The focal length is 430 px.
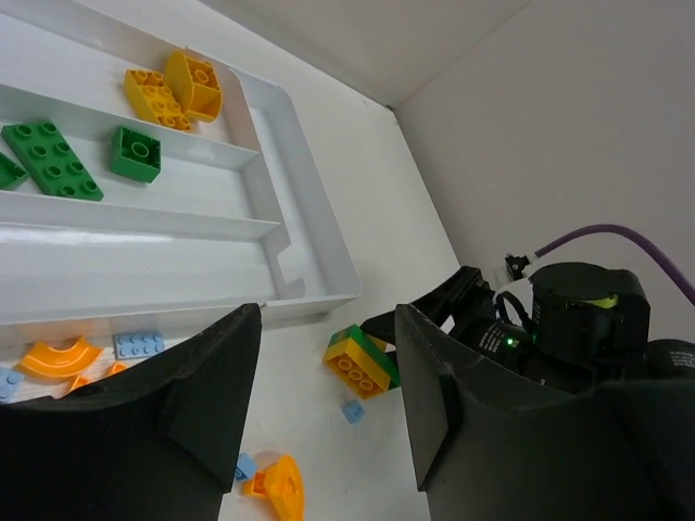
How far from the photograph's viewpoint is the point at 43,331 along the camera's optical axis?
23.3 cm

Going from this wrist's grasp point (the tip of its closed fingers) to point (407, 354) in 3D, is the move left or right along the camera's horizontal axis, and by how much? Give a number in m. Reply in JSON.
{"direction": "right", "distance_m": 0.023}

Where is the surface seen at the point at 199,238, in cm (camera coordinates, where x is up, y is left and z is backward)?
(2.4, 12.7, -35.8)

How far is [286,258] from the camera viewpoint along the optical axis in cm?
43.1

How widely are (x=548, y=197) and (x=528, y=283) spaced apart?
394mm

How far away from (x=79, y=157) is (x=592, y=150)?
0.71 metres

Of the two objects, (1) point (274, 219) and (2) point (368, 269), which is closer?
(1) point (274, 219)

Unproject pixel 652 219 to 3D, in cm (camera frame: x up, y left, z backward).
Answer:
(7.1, -45.7, -63.5)

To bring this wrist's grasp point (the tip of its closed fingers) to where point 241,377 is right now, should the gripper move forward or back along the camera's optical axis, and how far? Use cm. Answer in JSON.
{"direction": "back", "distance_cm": 2.7}

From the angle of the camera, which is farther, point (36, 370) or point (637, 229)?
point (637, 229)

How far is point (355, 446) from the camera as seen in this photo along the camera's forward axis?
393mm

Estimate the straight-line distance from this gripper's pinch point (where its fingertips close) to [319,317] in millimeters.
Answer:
289

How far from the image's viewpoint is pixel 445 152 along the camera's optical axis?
33.35 inches

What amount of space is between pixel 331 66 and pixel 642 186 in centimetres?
54.1

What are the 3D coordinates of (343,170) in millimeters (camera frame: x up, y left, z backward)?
(137, 9, -610)

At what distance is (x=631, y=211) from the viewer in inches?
25.67

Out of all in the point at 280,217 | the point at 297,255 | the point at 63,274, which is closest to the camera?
the point at 63,274

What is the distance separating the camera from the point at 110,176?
322mm

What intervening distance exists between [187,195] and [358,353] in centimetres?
21.1

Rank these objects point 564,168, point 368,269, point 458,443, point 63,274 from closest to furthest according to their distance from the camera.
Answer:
point 458,443
point 63,274
point 368,269
point 564,168

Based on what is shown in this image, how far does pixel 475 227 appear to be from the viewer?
80.8 centimetres

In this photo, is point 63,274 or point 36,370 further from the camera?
point 63,274

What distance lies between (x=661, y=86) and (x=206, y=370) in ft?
2.60

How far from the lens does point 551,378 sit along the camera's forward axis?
12.72 inches

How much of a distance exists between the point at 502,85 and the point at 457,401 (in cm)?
83.5

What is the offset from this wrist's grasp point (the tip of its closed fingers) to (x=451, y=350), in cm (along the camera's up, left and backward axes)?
(-0.3, -3.0, 5.0)

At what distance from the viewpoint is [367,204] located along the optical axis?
619mm
